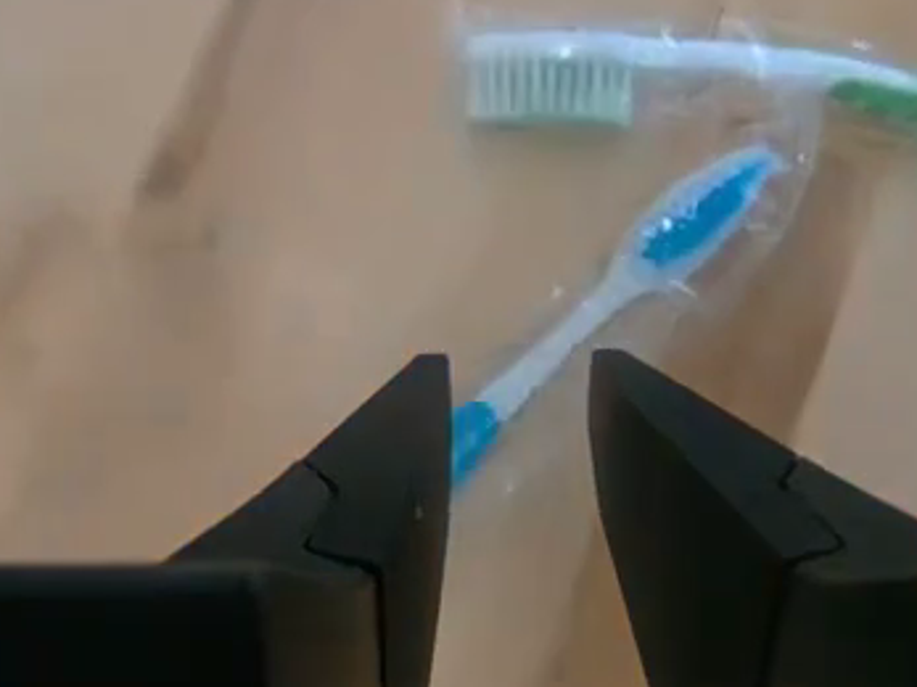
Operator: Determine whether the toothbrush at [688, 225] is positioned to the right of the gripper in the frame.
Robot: Yes.
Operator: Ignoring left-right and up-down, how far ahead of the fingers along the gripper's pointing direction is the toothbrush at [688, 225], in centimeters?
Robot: I'd say 5.2 centimetres.
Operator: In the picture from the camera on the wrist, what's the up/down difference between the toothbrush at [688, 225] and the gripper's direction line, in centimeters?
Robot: 0.3 centimetres up relative to the gripper axis.
